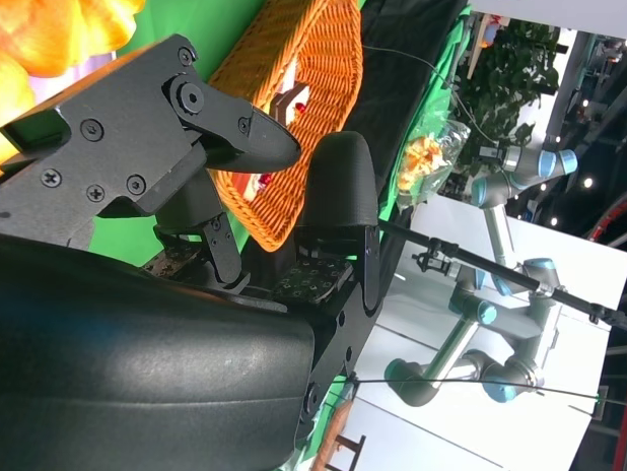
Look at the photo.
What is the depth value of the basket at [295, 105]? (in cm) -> Maybe 49.2 cm.
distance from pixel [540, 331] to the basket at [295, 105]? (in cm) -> About 135.9 cm apart.
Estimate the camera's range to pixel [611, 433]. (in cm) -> Looks like 311.4 cm.
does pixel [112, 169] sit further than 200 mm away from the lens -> no
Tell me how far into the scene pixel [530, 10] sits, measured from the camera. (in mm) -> It's about 2260 mm away.
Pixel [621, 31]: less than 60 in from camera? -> no
